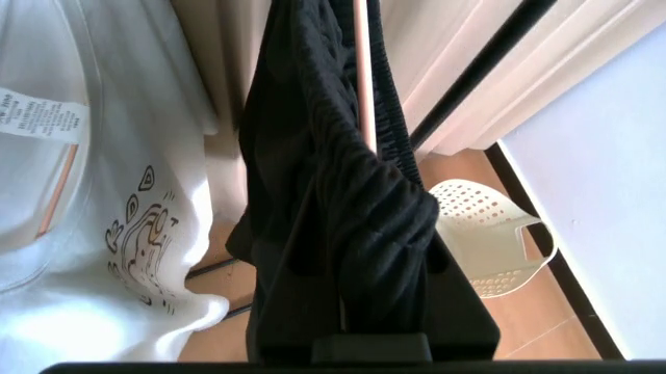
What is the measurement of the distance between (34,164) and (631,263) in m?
1.537

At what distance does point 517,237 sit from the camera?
1173mm

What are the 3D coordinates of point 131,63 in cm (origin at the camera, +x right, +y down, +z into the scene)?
(-19.4, -11.9, 33.1)

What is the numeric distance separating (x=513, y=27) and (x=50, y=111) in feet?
1.077

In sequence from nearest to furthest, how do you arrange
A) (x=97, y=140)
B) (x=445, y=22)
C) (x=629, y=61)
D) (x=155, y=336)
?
1. (x=97, y=140)
2. (x=155, y=336)
3. (x=445, y=22)
4. (x=629, y=61)

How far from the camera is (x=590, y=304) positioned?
129.0cm

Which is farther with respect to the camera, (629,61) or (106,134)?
(629,61)

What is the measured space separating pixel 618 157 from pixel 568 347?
749 mm

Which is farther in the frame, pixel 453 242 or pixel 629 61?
pixel 453 242

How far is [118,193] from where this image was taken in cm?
33.2

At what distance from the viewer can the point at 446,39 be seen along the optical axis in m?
0.664

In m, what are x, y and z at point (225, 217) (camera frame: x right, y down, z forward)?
(-0.361, 0.111, 1.176)

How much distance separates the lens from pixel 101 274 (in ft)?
0.994

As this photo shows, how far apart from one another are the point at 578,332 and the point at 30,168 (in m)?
1.726

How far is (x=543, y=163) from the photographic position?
4.403 ft

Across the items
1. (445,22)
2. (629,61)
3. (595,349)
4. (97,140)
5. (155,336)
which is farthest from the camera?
(595,349)

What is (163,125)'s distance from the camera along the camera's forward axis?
16.45 inches

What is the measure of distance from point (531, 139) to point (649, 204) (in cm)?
43.8

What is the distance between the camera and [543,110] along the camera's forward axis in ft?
4.201

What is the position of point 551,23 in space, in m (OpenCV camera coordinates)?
(0.469, -0.344, 0.712)

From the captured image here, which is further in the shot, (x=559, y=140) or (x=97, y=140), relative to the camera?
(x=559, y=140)

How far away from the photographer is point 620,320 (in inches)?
47.49

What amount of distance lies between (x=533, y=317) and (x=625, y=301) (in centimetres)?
30.0
